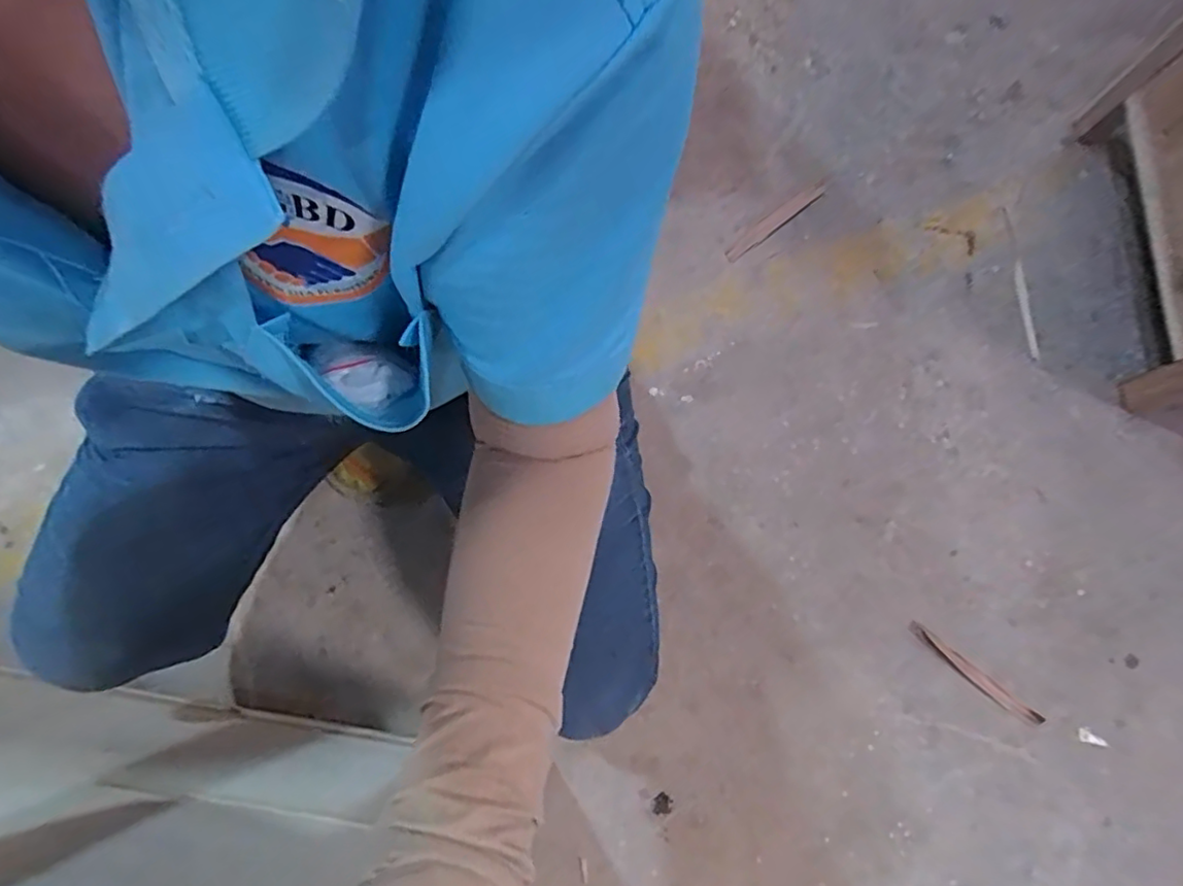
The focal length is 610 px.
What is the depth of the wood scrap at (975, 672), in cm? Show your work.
Endpoints: (910, 625), (1040, 724)
Real size ≈ 20.9 cm
Size in pixels = √((1040 - 910)² + (724 - 625)²) = 163 px
Depth = focal length × real size / size in pixels = 610 × 20.9 / 163 = 78.2 cm
